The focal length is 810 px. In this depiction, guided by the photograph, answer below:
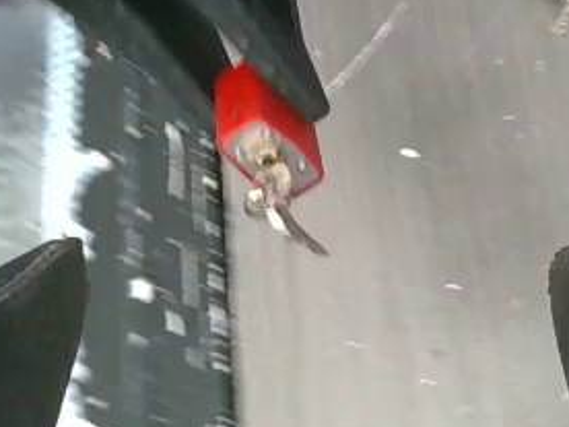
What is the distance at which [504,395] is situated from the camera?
39.1 cm

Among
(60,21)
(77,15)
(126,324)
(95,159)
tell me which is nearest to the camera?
(77,15)

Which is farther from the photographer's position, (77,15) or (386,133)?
(386,133)

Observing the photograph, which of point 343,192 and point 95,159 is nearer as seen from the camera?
point 343,192

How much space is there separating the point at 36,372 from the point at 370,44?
38.2 cm

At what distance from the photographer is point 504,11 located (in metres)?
0.446

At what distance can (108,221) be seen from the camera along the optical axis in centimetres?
52.8

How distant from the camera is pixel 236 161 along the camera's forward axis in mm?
232

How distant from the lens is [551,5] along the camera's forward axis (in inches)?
17.08

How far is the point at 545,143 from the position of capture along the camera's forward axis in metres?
0.414

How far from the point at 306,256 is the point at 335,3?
162 millimetres

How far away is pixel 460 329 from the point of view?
1.340ft

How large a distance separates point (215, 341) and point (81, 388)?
0.093 metres

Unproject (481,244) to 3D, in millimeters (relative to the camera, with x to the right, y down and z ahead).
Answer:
(102, 16, 416)

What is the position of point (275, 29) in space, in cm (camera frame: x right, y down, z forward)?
(-0.3, -5.6, 24.4)

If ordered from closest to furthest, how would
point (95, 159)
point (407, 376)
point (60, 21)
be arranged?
point (407, 376) → point (95, 159) → point (60, 21)

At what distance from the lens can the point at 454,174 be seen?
433 millimetres

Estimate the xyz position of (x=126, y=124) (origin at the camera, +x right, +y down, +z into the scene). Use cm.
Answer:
(-10.5, -6.0, 54.5)

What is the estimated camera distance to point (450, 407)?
0.401m

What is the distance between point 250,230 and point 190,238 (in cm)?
4.1

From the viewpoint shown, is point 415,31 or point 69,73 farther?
point 69,73

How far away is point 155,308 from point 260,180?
0.279 meters

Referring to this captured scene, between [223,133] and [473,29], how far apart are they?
0.874 feet
